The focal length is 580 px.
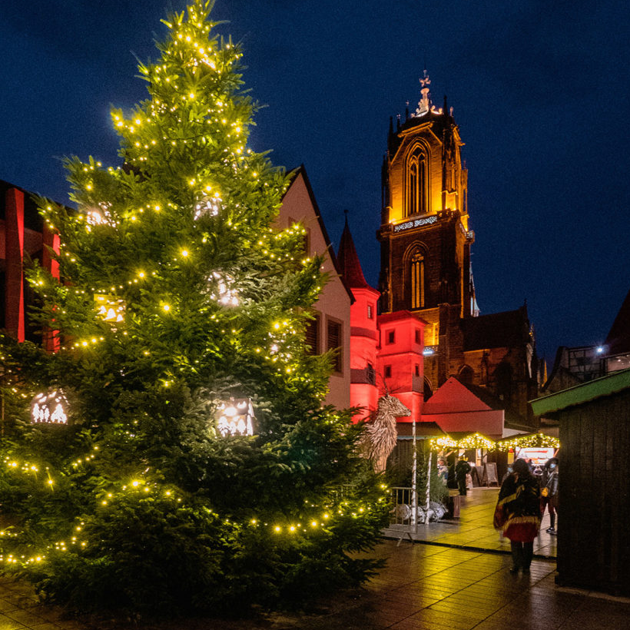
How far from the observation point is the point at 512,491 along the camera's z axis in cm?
1087

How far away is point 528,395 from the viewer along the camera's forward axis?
6181 cm

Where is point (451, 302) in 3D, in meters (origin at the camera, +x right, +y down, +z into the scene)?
(15.53, -1.48, 67.07)

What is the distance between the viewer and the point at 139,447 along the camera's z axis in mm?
7136

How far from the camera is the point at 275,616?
7.38m

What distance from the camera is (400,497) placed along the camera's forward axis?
1543cm

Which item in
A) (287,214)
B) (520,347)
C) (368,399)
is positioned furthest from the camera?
(520,347)

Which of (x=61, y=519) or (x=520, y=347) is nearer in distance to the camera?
(x=61, y=519)

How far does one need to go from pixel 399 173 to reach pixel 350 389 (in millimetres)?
53020

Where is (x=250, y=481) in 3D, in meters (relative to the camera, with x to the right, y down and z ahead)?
(-0.79, 2.02, 7.14)

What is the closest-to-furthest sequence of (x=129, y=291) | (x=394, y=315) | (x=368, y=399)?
(x=129, y=291) < (x=368, y=399) < (x=394, y=315)

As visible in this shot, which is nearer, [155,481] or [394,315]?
[155,481]

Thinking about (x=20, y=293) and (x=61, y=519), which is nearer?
(x=61, y=519)

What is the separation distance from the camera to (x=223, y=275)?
8304mm

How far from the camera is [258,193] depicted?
877cm

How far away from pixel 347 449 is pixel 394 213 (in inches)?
2687

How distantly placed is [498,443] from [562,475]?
1669 centimetres

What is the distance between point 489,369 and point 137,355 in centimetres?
6001

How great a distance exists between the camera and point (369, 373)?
29162 millimetres

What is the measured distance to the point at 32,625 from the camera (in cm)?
680

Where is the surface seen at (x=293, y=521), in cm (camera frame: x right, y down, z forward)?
(-28, 266, 760)

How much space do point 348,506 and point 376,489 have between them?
0.55 metres

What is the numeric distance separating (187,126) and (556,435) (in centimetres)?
1884
